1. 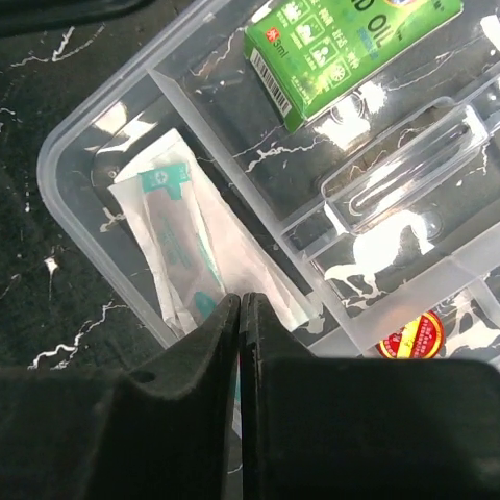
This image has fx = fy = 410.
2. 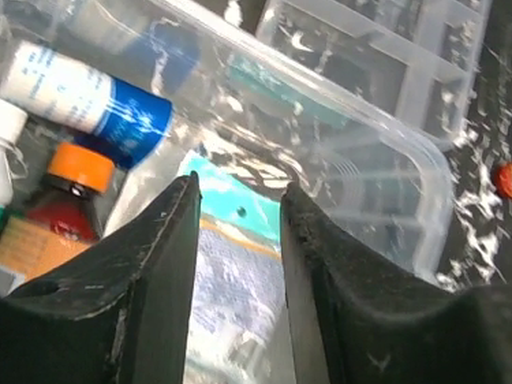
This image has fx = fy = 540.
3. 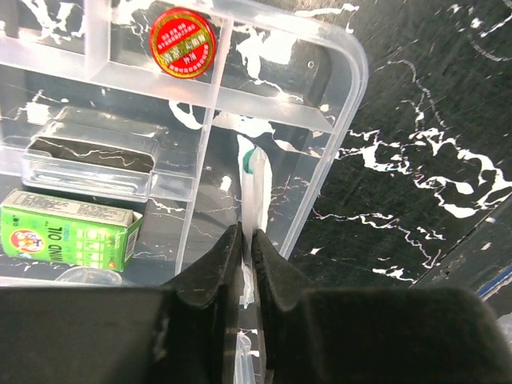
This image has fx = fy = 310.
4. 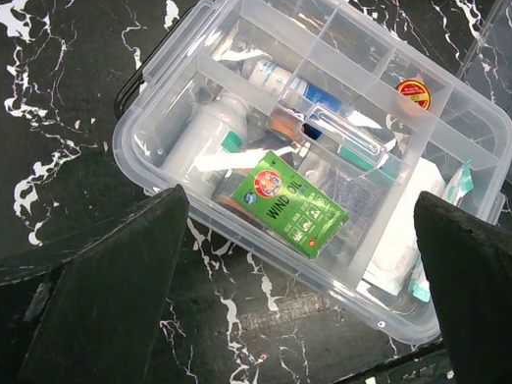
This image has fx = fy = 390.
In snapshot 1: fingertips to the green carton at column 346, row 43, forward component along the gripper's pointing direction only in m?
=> 0.043 m
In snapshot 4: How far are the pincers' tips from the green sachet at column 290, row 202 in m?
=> 0.061 m
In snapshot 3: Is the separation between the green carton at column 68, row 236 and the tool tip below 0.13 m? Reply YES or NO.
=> YES
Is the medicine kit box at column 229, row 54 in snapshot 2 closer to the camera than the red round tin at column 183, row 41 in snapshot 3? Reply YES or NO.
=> NO
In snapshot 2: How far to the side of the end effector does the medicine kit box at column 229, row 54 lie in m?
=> 0.005 m to the left
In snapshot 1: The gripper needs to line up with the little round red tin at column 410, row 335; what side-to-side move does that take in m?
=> 0.064 m to the right
